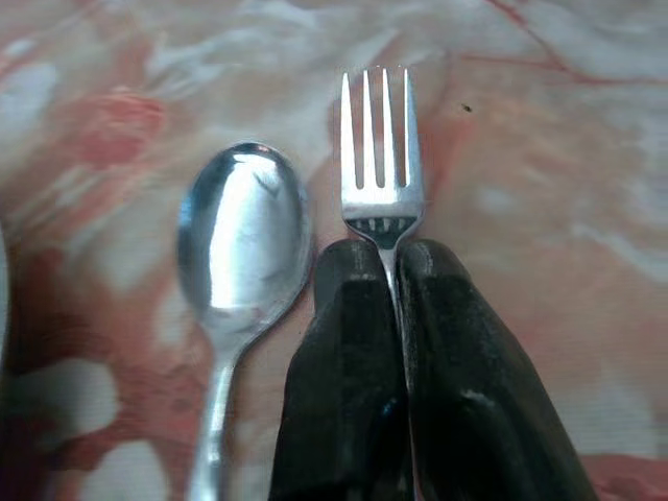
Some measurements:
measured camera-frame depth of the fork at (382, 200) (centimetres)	11.0
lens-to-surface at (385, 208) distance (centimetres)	10.6
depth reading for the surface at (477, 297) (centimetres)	7.1
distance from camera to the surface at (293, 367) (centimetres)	6.7
